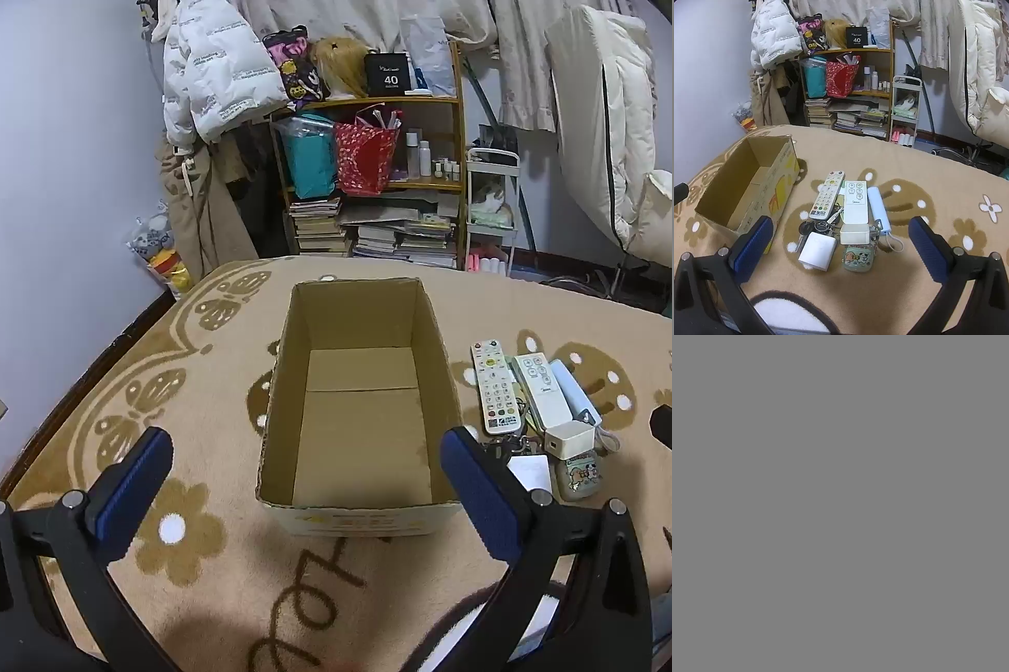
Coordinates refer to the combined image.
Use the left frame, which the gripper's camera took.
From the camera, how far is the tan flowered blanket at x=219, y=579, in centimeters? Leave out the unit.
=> 21.7
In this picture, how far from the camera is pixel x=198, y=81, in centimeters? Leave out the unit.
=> 61.0
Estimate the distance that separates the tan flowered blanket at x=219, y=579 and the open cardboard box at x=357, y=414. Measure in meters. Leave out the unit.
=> 0.231
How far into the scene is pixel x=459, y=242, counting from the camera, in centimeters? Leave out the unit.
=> 112.5
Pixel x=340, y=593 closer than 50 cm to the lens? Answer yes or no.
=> Yes
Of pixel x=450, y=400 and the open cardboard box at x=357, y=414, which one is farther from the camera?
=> open cardboard box at x=357, y=414
